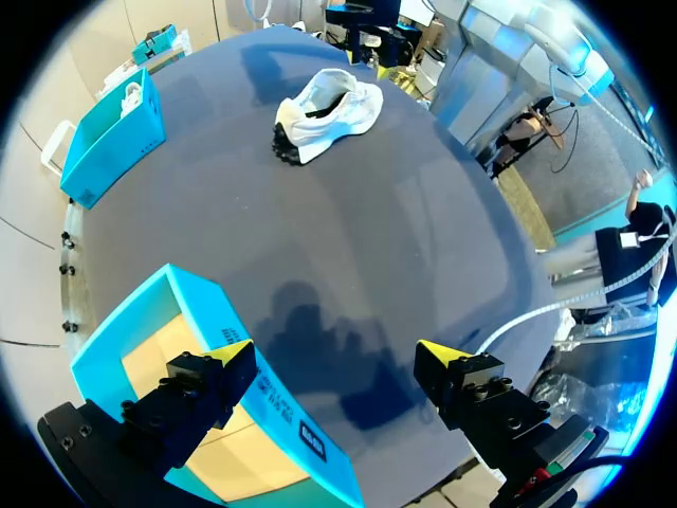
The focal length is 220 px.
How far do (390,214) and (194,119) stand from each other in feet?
1.739

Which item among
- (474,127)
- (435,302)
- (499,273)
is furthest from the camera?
(474,127)

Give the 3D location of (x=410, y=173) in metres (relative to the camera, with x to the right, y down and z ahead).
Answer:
(0.151, -0.175, 0.414)

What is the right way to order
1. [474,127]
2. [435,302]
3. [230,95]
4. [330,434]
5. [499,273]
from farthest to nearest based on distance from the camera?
[474,127], [230,95], [499,273], [435,302], [330,434]

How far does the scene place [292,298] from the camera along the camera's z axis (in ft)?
1.074

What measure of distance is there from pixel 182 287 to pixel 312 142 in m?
0.319

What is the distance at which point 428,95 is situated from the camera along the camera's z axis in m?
1.568

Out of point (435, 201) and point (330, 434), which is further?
point (435, 201)

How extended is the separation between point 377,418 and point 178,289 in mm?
338

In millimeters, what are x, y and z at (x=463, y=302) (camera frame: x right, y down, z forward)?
(235, 79, 361)

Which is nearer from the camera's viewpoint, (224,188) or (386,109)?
(224,188)

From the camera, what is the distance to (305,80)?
464mm

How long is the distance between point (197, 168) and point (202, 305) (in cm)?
30.8

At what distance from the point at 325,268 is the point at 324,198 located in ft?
0.400

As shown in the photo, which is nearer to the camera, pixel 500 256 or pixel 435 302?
pixel 435 302

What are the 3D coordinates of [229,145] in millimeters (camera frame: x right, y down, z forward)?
(-223, -236, 382)

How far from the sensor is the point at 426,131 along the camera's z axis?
1.506 feet

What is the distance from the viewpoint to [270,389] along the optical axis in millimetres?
233

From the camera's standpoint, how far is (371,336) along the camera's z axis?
328 millimetres

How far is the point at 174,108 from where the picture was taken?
15.80 inches

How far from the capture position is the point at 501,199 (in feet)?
1.449

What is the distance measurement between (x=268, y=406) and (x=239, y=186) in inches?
13.73

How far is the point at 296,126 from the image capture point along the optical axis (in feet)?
1.040
